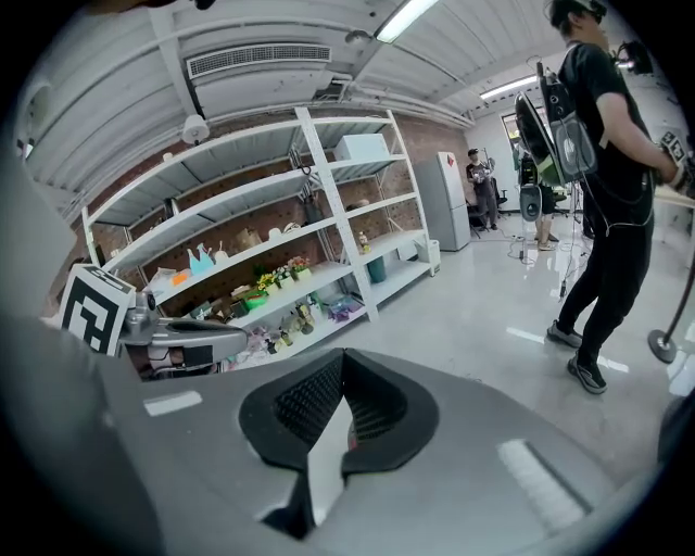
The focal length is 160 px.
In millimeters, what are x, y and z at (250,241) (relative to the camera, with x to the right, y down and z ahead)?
(-717, -268, 1098)

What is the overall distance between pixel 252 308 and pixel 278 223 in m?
0.867

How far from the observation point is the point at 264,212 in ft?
4.586

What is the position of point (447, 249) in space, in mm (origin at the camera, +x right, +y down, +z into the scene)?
(1477, -423, 2186)

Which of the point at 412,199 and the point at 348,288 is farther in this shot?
the point at 412,199

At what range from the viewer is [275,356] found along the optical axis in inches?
43.46

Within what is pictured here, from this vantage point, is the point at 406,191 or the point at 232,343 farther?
the point at 406,191

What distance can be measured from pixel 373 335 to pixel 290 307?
33.58 inches

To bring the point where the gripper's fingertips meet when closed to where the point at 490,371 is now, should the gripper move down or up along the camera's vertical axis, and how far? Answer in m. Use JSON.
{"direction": "down", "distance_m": 0.433}

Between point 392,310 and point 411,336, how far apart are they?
38.6 cm

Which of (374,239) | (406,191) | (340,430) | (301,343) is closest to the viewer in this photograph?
(340,430)

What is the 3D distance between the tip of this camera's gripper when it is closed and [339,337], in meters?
1.327

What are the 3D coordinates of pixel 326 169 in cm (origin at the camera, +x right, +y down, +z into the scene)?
(-14.6, -74.7, 101.4)

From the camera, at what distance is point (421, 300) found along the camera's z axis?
56.30 inches

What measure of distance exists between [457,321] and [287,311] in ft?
4.920

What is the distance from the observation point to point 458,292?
4.318 feet

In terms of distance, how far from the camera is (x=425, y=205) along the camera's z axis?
7.039 feet

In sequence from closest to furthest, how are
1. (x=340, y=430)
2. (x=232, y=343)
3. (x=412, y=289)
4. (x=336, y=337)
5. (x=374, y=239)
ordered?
(x=232, y=343)
(x=340, y=430)
(x=336, y=337)
(x=412, y=289)
(x=374, y=239)

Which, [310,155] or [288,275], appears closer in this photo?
[288,275]

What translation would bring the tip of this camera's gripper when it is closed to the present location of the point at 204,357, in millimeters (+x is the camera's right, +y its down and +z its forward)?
(-115, 15, 0)

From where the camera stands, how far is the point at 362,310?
134.0cm

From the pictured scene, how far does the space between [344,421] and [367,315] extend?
0.928 m

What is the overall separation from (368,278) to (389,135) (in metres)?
2.048

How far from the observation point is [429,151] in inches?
89.79

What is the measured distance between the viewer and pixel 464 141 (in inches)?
109.31

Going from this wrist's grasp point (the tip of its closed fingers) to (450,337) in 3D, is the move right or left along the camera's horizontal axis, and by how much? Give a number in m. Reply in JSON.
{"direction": "right", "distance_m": 0.680}

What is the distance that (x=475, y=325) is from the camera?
0.932 metres
